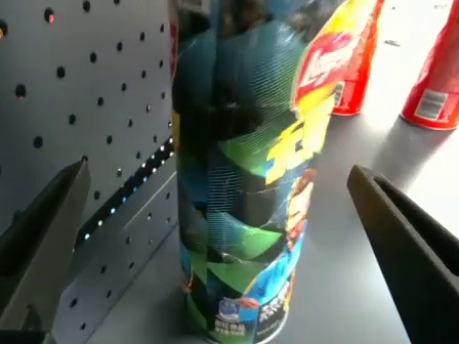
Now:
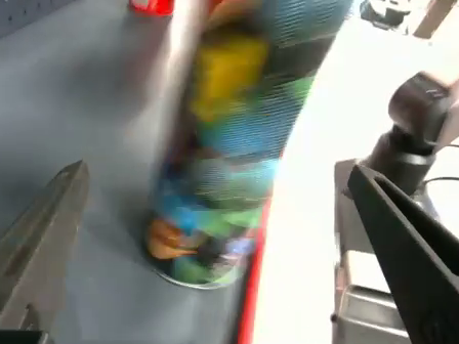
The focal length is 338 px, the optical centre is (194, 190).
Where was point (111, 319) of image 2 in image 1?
out of view
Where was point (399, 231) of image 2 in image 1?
on the gripper
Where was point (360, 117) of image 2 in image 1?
out of view
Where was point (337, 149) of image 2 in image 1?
out of view
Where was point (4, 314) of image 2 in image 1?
on the gripper
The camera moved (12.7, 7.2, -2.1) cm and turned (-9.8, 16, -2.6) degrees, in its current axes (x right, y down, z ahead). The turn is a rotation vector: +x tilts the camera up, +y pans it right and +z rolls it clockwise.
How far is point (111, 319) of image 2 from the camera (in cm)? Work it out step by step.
Same point in image 1: out of view, so can't triangulate
Estimated depth ≈ 16.8 cm
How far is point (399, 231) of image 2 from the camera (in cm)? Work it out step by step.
Same point in image 1: it moves with the camera, so can't triangulate
Estimated depth ≈ 9.8 cm
